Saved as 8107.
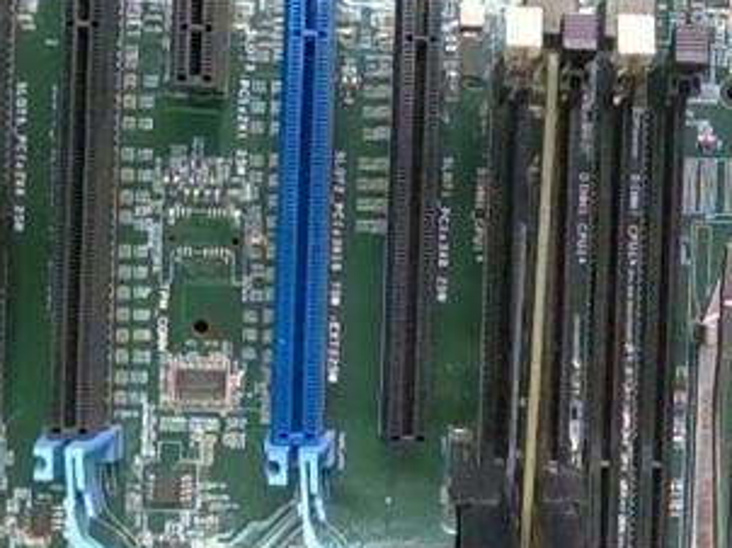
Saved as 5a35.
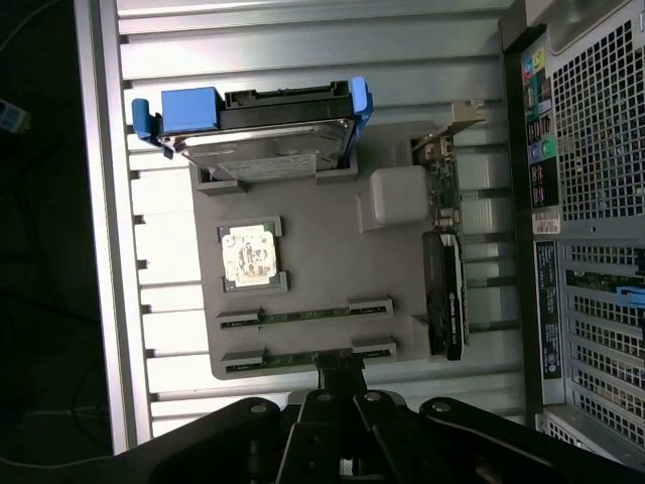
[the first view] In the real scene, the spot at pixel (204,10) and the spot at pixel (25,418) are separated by 8 centimeters, point to point.
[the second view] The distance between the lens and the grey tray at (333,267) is 34 centimeters.
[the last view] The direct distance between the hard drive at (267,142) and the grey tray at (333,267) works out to 16 centimeters.
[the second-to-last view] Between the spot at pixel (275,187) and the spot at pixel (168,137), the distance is 2 centimeters.
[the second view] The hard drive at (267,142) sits 21 centimeters from the camera.
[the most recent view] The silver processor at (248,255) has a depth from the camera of 33 centimeters.
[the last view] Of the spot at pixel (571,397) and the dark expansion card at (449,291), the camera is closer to the dark expansion card at (449,291).
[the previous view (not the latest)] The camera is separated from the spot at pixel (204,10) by 18 centimeters.
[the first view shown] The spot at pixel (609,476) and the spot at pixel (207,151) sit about 10 centimeters from each other.
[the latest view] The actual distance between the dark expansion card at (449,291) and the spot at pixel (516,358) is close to 14 centimeters.
